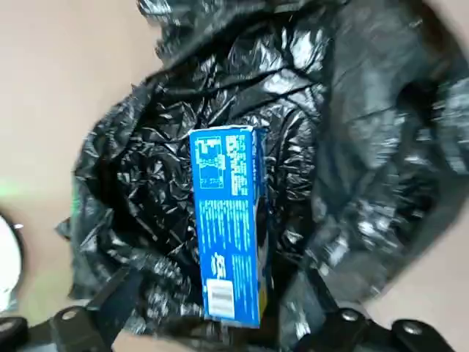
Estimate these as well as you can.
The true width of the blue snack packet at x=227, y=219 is 0.054 metres.
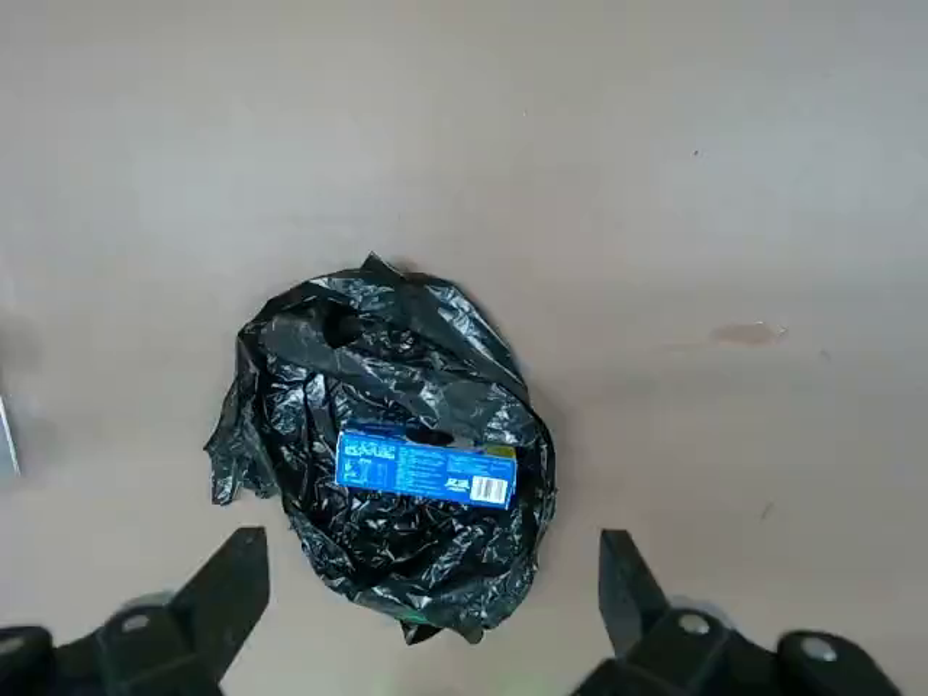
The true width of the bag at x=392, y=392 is 0.372 metres.
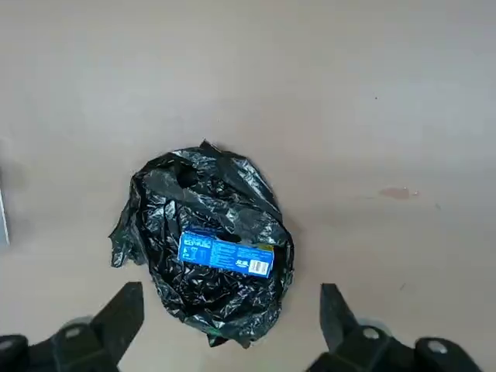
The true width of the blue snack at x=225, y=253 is 0.051 metres.
